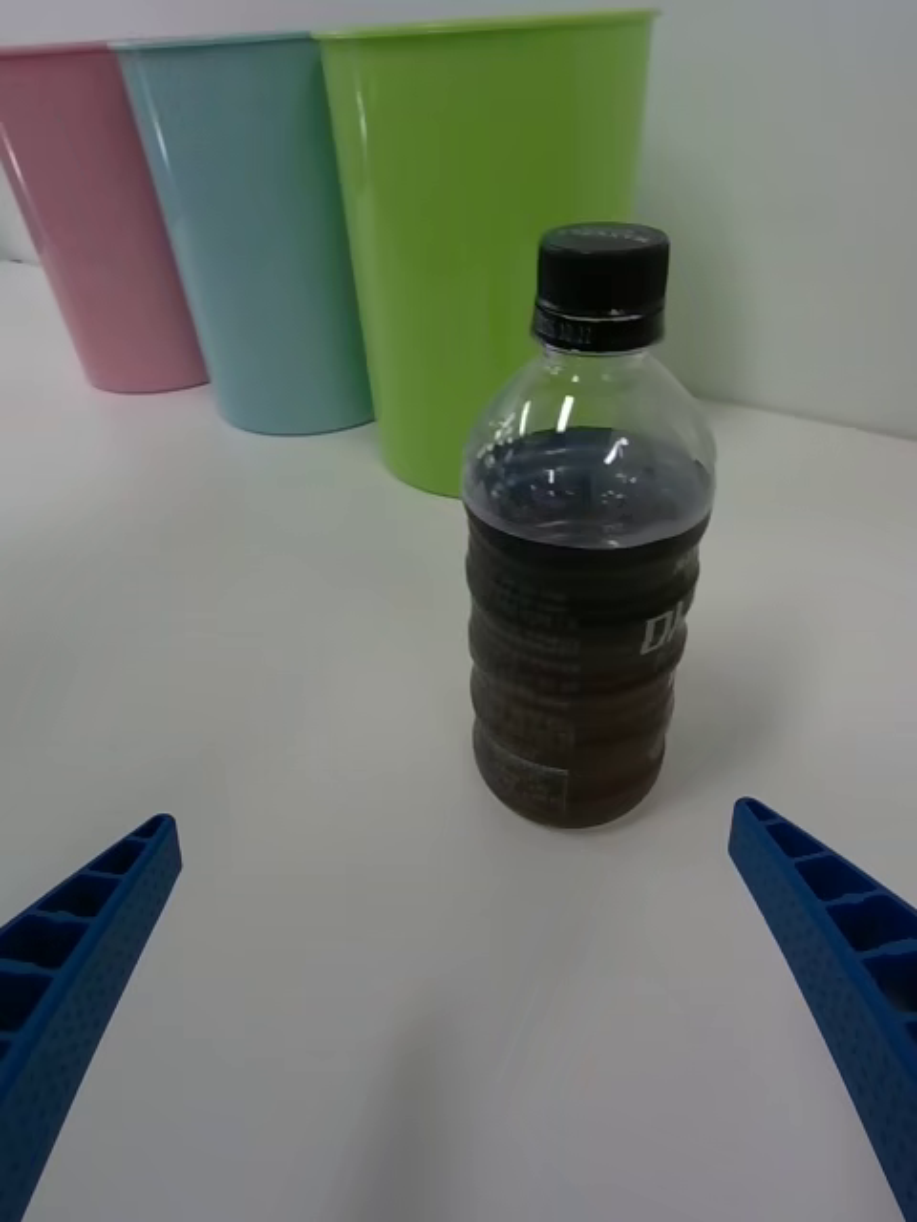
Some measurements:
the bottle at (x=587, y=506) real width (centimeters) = 6.3
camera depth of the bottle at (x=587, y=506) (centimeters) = 18.6
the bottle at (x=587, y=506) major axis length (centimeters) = 18.3
